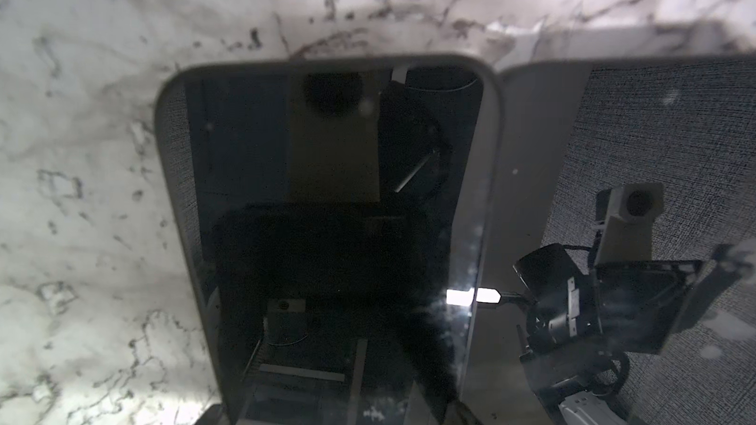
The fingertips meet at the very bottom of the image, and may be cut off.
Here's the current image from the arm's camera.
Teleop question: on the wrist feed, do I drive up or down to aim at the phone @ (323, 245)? Up.
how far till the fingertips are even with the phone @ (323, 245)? 1.1 cm.
